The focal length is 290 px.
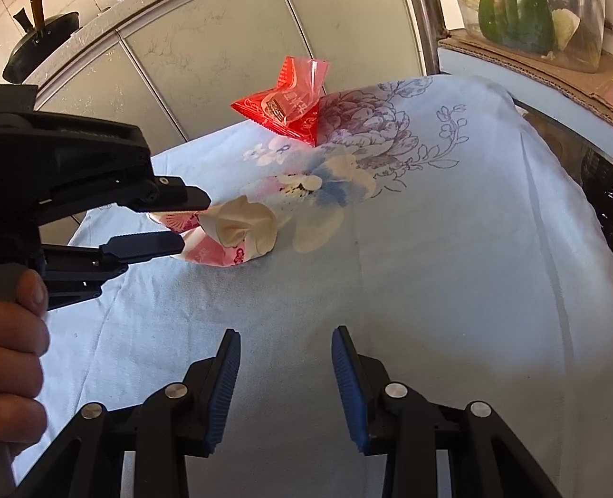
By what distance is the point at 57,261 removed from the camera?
0.388ft

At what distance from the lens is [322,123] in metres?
0.252

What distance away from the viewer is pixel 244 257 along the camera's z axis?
17.3 centimetres

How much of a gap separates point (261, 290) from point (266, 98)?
0.556ft

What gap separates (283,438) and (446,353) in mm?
80

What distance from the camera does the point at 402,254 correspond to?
0.151m

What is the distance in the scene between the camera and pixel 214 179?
257 millimetres

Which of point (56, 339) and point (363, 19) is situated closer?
point (56, 339)

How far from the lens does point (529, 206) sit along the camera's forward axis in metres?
0.138

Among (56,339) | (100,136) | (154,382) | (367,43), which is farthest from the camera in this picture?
(367,43)

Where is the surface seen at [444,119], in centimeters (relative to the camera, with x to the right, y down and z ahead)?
(11.6, -10.8, 20.8)

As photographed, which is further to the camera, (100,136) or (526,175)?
(526,175)

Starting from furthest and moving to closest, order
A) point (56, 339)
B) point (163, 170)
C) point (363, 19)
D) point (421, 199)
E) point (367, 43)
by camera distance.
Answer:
point (367, 43) → point (363, 19) → point (163, 170) → point (56, 339) → point (421, 199)

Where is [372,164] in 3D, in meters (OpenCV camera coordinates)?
(0.048, -0.061, 0.203)

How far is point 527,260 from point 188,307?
0.199 metres

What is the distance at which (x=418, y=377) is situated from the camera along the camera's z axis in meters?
0.109

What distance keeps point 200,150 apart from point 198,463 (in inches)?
11.41

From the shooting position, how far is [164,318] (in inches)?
6.74

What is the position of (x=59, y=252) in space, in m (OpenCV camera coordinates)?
(-0.137, 0.000, 0.122)

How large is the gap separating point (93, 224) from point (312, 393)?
1.084 ft

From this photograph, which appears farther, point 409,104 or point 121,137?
point 409,104

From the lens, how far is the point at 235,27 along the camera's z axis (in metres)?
0.531

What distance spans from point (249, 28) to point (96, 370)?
0.728 m
